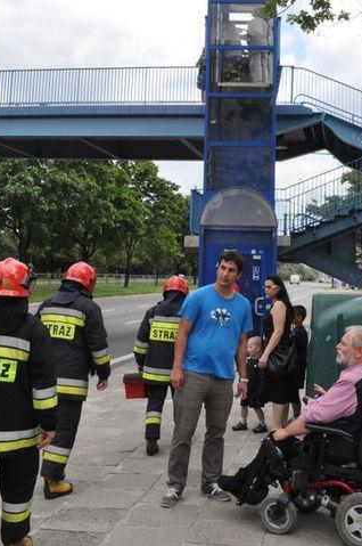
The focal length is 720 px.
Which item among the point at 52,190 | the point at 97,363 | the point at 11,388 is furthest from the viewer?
the point at 52,190

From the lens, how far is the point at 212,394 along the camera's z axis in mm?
5378

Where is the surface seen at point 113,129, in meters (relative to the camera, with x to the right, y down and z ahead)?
(-1.92, -4.05, 20.09)

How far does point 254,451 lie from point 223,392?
1862 millimetres

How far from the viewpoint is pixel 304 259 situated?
20827mm

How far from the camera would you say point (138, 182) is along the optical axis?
176 feet

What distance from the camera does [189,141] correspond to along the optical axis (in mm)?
20721

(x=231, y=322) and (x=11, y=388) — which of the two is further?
(x=231, y=322)

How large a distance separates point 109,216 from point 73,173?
4805 millimetres

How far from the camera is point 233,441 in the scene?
7463mm

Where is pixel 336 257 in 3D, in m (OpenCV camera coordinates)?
(4.45, -0.46, 20.55)

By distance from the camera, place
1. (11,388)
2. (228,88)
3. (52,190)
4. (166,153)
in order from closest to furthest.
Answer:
(11,388)
(228,88)
(166,153)
(52,190)

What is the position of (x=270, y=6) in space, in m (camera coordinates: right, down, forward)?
(1.18, -3.51, 9.18)

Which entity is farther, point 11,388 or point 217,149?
point 217,149

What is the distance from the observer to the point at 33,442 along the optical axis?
13.5ft

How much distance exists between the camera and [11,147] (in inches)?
914

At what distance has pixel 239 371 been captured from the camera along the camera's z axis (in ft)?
18.5

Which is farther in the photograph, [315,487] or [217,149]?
[217,149]

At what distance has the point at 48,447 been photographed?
5.56 m

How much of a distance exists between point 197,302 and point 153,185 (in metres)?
49.2

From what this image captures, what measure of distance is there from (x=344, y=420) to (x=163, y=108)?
15891 mm

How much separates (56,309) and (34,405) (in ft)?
5.57

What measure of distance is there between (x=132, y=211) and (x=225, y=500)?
42.2 meters
